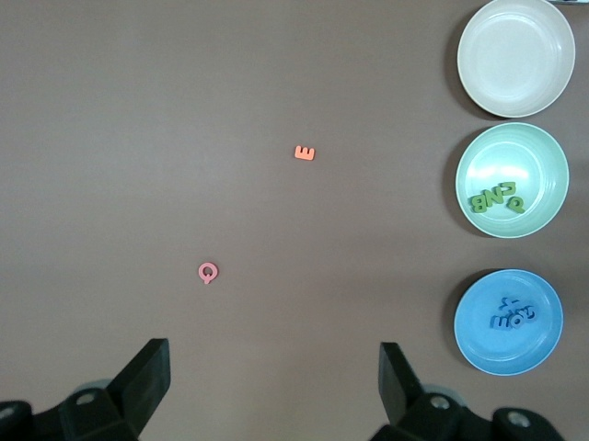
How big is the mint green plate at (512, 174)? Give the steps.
Actual size ~ 19.8 cm
Opposite edges: (512, 122), (512, 237)
Size in the image = 237 - 122 = 115 px
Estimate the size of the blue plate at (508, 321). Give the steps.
Actual size ~ 19.6 cm
Opposite edges: (455, 322), (562, 322)
Size in the image = 562 - 455 = 107 px
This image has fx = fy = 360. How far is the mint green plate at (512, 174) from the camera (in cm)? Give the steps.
Distance from the camera = focal length * actual size / size in the image = 360 * 19.8 / 115 = 62.0 cm
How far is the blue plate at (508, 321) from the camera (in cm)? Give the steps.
Distance from the camera = focal length * actual size / size in the image = 360 * 19.6 / 107 = 65.9 cm
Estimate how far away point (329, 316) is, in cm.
64.9
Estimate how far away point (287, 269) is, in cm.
63.9
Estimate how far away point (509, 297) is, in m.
0.645
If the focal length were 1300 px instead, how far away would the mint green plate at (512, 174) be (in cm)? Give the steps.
Distance from the camera = focal length * actual size / size in the image = 1300 * 19.8 / 115 = 223.8 cm
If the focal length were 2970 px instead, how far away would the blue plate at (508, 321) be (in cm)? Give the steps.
Distance from the camera = focal length * actual size / size in the image = 2970 * 19.6 / 107 = 544.0 cm
